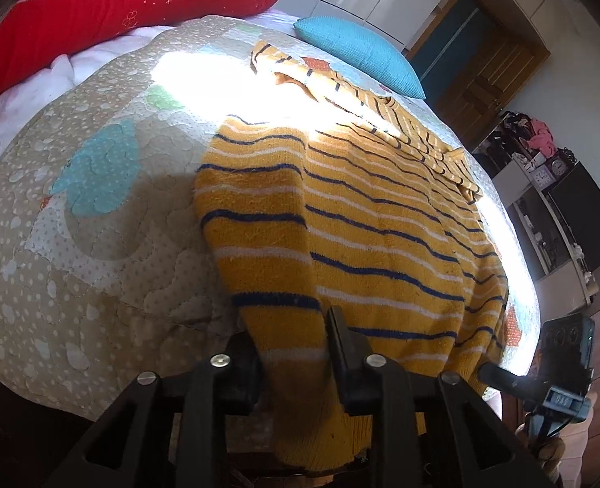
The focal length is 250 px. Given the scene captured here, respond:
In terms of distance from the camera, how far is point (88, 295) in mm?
85

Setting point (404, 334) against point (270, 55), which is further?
point (270, 55)

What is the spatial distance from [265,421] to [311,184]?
0.517 feet

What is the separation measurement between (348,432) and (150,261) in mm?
125

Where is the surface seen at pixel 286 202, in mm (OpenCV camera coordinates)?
(-7, -21, 125)

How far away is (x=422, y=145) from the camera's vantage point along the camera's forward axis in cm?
33.0

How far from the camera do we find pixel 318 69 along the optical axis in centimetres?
43.0

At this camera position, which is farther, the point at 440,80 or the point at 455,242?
the point at 440,80

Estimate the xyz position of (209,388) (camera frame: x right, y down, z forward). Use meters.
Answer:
(-0.027, 0.043, 0.062)

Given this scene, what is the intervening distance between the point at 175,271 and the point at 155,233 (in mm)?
23

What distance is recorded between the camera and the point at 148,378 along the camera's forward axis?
0.205ft

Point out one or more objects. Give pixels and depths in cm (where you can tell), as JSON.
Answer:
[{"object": "yellow striped sweater", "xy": [382, 228], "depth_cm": 18.6}, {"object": "bed", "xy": [98, 228], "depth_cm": 9.7}, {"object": "red pillow", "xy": [98, 21]}, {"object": "blue pillow", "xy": [362, 53], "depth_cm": 51.7}]

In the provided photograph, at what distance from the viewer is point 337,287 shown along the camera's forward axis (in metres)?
0.140

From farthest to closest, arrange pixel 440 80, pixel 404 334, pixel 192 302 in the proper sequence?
1. pixel 440 80
2. pixel 404 334
3. pixel 192 302

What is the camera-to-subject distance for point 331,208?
176 mm

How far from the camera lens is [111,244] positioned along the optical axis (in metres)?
0.097

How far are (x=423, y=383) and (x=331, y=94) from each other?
318 millimetres

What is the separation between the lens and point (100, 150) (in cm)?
11.8
